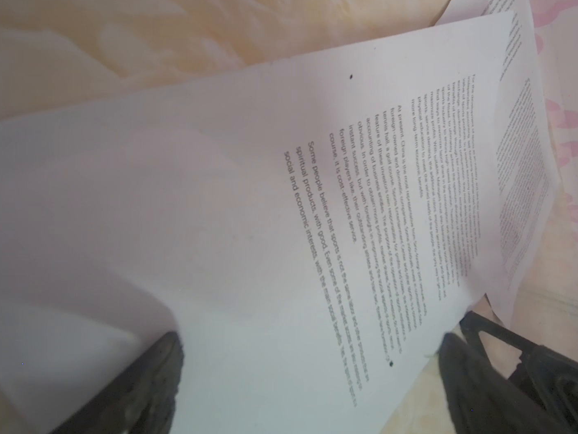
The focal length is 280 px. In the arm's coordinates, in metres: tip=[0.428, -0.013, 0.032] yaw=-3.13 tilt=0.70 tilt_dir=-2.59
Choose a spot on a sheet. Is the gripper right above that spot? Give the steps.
Sheet: pixel (266, 209)
Going straight down, the gripper lands at: (261, 306)
Offset right in the image: about 0.003 m
Offset up in the image: about 0.041 m
Image right, in the arm's axes = (cos(yaw), sin(yaw)) = (cos(-3.13), sin(-3.13)) = (-1.000, -0.012)
Image up, in the arm's axes = (-sin(yaw), cos(yaw)) = (0.012, -1.000)
Move = offset right * image right + offset up * image up = 0.003 * (-1.000, -0.012) + 0.041 * (0.012, -1.000) = (-0.003, -0.041) m
Goal = tip + move = (0.428, -0.013) + (-0.003, -0.041) = (0.425, -0.054) m
Distance to move = sqrt((-0.003)^2 + (-0.041)^2) = 0.041 m
Lined up (within 0.02 m)? 0.041 >= 0.02, so no
